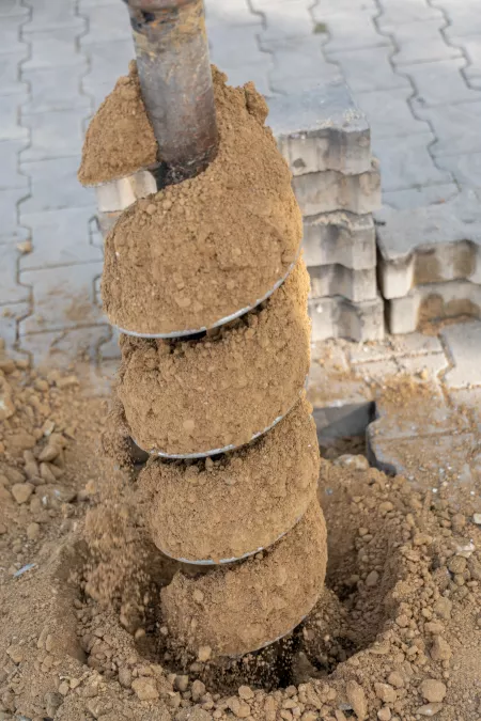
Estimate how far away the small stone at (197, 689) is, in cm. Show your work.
Endpoints: (196, 679), (196, 702)
Actual size ≈ 7.3 cm
Apparent size = 702 − 679 = 23 px
Focal length ≈ 900 px
Depth = focal length × actual size ÷ apparent size = 900 × 7.3 ÷ 23 = 285.7 cm
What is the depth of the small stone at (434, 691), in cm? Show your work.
Endpoints: (420, 690), (446, 690)
Actual size ≈ 8.2 cm
Apparent size = 446 − 420 = 26 px
Depth = focal length × actual size ÷ apparent size = 900 × 8.2 ÷ 26 = 283.8 cm
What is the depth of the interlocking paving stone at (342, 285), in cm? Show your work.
Endpoints: (310, 280), (377, 286)
Actual size ≈ 32.0 cm
Apparent size = √((377 − 310)² + (286 − 280)²) = 67 px
Depth = focal length × actual size ÷ apparent size = 900 × 32.0 ÷ 67 = 429.9 cm
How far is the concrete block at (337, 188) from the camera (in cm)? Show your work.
Endpoints: (297, 201), (380, 184)
Actual size ≈ 37.5 cm
Apparent size = √((380 − 297)² + (201 − 184)²) = 85 px
Depth = focal length × actual size ÷ apparent size = 900 × 37.5 ÷ 85 = 397.1 cm
